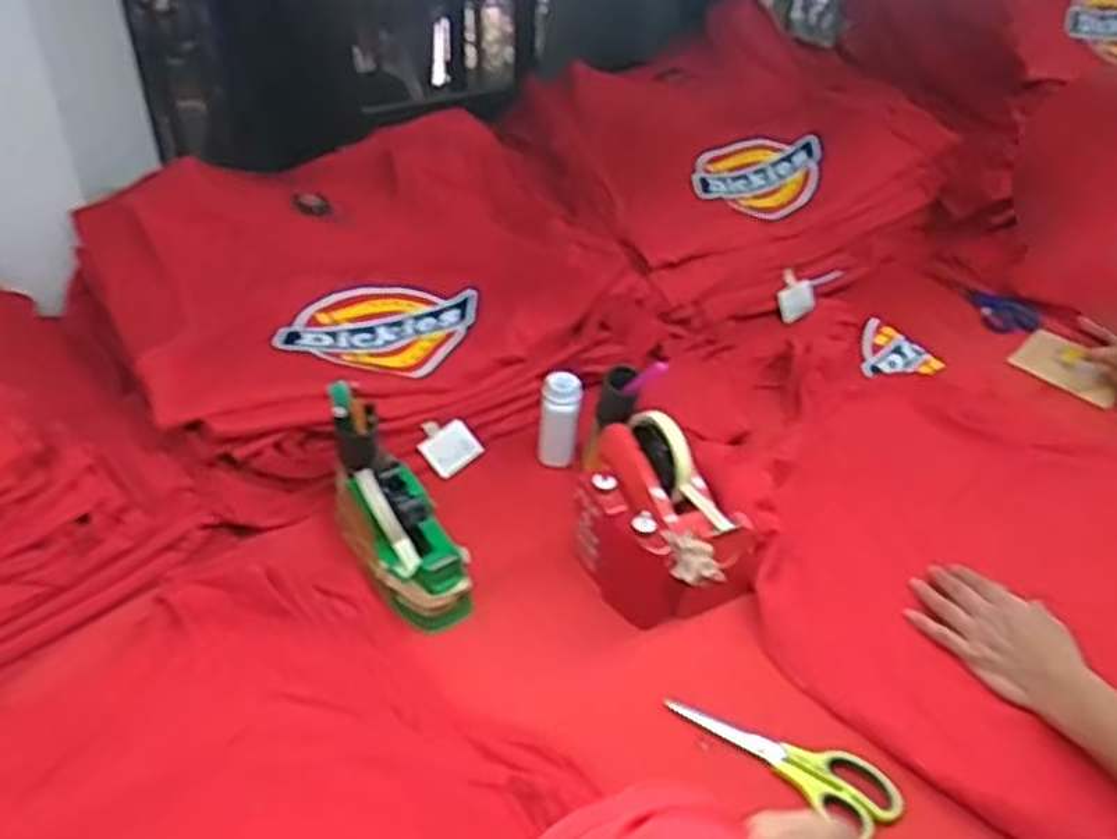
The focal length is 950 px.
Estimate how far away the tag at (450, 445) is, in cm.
98.4
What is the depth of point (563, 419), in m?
0.954
